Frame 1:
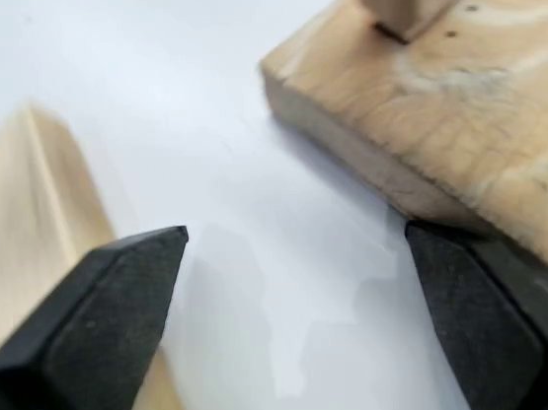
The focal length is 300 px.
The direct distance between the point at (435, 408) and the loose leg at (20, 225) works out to 14.6 centimetres.
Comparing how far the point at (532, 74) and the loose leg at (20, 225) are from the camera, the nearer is the point at (532, 74).
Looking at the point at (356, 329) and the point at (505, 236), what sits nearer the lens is the point at (505, 236).
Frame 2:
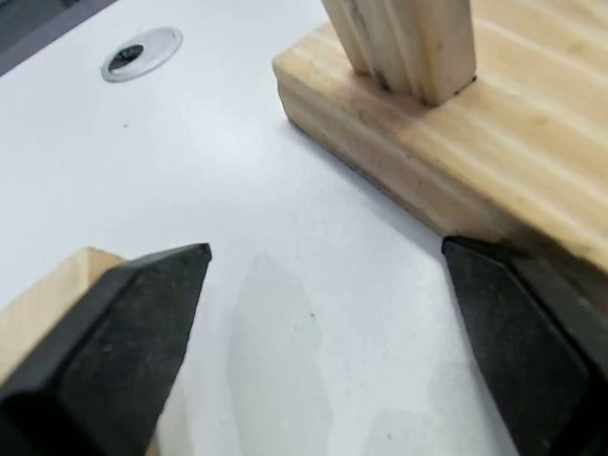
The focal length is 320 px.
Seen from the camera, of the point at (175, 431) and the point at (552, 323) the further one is the point at (175, 431).
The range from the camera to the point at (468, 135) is 8.6 centimetres.
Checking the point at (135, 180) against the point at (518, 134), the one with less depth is the point at (518, 134).
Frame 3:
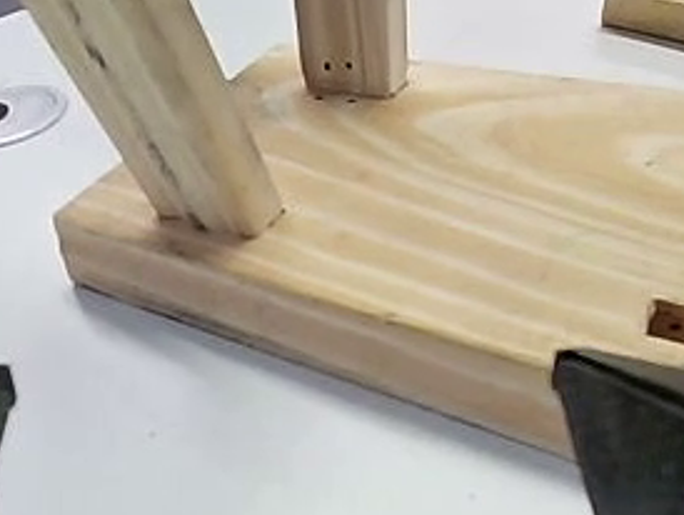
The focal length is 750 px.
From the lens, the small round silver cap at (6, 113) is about 34.9 centimetres away.
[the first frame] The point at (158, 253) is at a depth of 8.1 centimetres.
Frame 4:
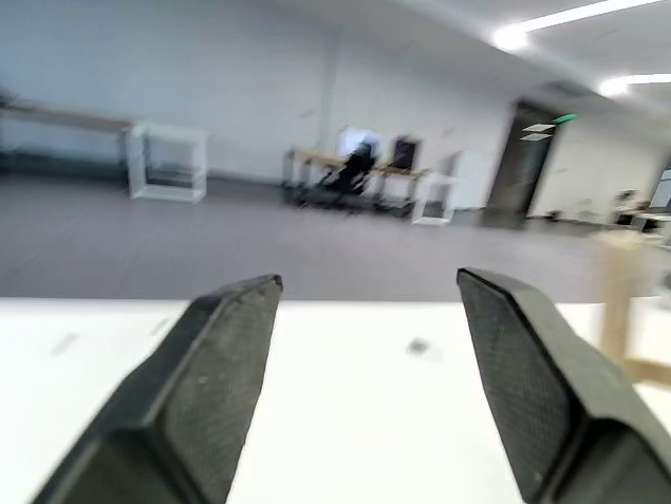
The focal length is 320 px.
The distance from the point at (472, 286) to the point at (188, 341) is 7.0 centimetres.
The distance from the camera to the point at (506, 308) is 6.7 centimetres.
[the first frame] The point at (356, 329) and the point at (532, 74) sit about 8.4 centimetres from each other.
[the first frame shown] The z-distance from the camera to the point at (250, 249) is 10.7 centimetres.
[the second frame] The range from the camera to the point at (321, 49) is 12.8 centimetres.
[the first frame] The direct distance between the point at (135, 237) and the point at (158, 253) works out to 0.7 centimetres.
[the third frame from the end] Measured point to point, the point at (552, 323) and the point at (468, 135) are 5.2 centimetres apart.
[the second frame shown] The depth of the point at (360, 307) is 9.8 centimetres.
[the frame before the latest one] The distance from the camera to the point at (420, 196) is 22.9 centimetres.
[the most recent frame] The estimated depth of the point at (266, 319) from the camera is 8.9 centimetres.
